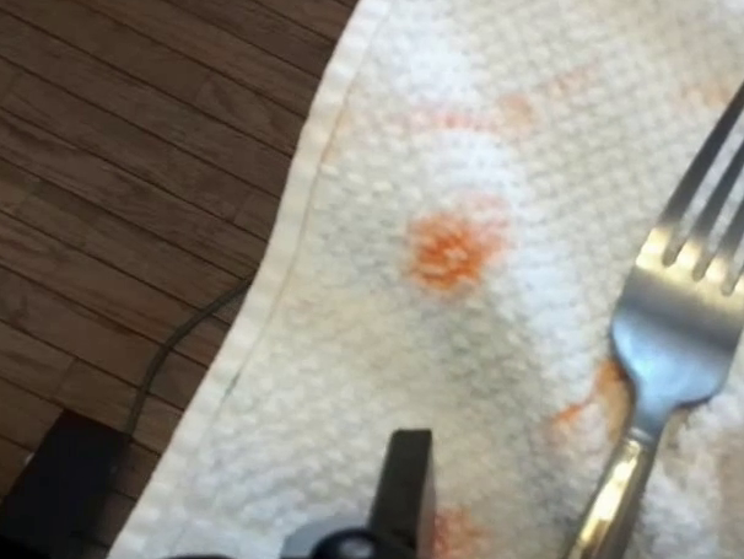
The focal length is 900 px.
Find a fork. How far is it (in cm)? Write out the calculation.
Pixel: (684, 304)
Edges: (614, 314), (730, 361)
Apparent size = sqrt((730 - 614)**2 + (361 - 314)**2) = 125 px
True size ~ 2.6 cm
Depth = focal length * true size / apparent size = 900 * 2.6 / 125 = 18.7 cm
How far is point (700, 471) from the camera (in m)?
0.181
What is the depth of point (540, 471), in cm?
17.8
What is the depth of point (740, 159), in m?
0.198
